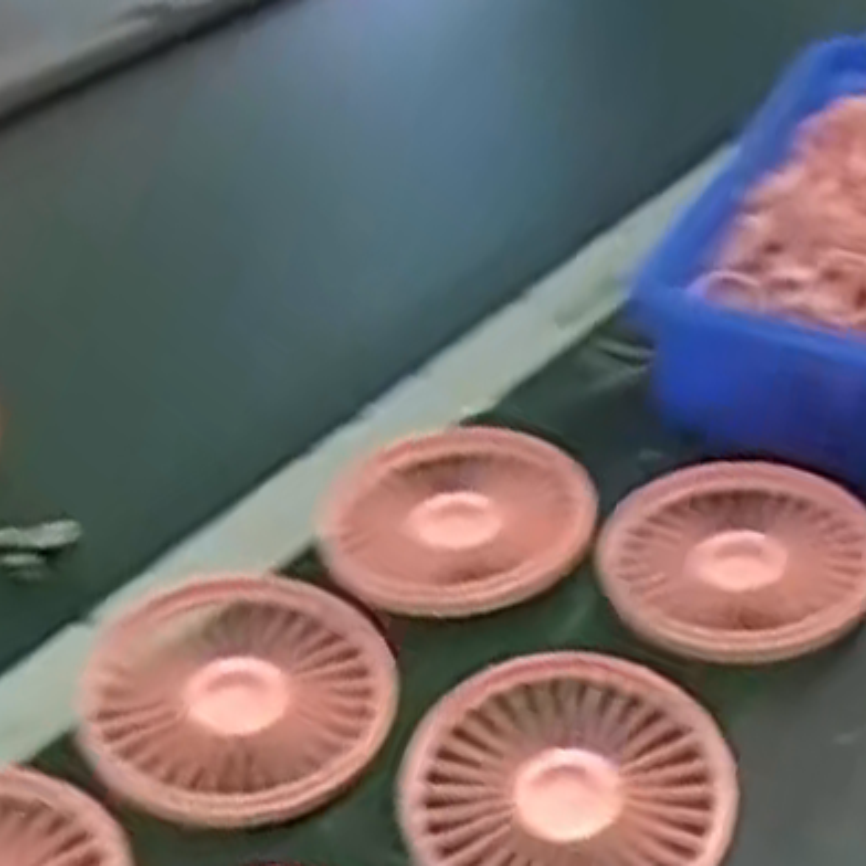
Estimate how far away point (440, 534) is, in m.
0.525
